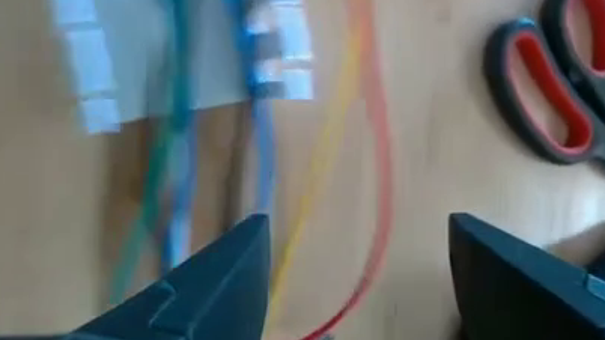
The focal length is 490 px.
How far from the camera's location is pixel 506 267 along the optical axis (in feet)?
0.261

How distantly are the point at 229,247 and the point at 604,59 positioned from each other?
0.192 metres

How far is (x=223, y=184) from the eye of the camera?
159 millimetres

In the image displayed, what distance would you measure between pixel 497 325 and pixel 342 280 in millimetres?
99

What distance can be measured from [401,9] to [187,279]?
13.6cm

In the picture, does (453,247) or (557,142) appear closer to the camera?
(453,247)

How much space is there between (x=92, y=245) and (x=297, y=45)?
0.089 metres

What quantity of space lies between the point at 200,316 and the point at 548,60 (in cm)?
17.8

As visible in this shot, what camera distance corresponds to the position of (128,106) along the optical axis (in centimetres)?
14.5

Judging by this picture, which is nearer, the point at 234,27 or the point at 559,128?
the point at 234,27

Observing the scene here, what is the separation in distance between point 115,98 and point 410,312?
0.133 meters

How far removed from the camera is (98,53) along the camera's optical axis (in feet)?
0.461

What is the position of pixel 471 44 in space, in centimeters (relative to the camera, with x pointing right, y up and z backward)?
(6.6, 4.9, -18.8)

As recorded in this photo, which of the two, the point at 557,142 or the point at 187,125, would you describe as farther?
the point at 557,142

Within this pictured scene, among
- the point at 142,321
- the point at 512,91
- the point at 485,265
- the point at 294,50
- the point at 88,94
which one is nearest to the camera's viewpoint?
the point at 142,321

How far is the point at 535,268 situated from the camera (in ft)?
0.253

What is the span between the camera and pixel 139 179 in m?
0.149

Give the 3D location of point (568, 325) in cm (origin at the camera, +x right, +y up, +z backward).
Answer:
(3.5, -2.1, -6.4)

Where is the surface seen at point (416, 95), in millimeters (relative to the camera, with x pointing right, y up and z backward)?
(43, 28, -181)

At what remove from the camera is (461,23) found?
185mm

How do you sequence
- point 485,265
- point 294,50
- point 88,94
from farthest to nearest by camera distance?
1. point 294,50
2. point 88,94
3. point 485,265

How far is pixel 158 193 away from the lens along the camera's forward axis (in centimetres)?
15.2

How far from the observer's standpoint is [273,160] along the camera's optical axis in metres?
0.164
